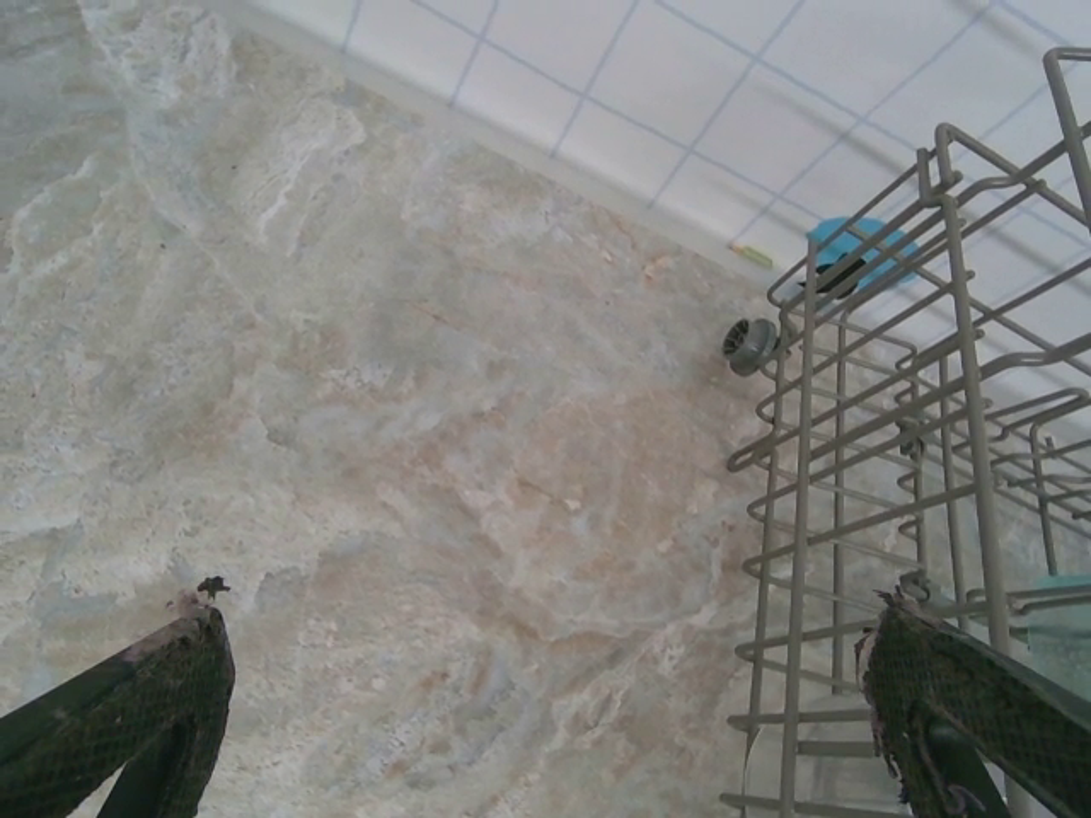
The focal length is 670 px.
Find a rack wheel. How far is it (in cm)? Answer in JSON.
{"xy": [752, 341], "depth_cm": 38.3}
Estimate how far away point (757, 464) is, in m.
0.39
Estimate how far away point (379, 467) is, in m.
0.30
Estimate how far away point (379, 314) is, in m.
0.33
